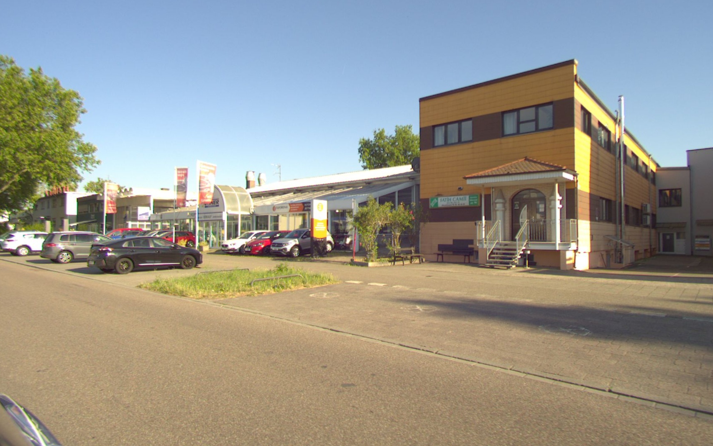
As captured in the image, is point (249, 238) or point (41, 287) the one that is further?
point (249, 238)

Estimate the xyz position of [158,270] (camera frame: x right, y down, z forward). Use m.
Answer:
(-7.18, 1.69, 15.35)

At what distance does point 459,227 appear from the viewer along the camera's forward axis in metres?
21.7

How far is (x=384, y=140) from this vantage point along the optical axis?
69.1 meters

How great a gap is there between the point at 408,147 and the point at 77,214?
53.0m

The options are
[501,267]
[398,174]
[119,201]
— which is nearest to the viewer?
[501,267]

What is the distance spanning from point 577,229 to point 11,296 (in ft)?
62.6

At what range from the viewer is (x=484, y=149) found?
20793 millimetres

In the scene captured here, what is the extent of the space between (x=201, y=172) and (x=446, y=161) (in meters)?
17.7

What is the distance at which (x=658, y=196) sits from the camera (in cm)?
3880

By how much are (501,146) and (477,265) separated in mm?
6489

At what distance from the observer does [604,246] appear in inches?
867

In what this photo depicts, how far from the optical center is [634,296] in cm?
901

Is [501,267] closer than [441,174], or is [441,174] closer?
[501,267]

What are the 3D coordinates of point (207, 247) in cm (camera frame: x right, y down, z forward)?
(-1068, 174, 3017)

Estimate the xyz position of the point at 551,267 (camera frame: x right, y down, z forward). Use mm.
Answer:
(7888, 1747, 16734)

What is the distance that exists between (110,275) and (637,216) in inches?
1346

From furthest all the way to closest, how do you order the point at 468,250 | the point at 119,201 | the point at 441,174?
the point at 119,201 → the point at 441,174 → the point at 468,250

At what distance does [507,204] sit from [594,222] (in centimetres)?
455

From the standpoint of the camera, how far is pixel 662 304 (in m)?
8.08

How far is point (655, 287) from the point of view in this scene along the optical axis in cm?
1021

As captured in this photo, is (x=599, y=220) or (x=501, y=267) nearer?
(x=501, y=267)

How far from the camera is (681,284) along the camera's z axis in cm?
1064
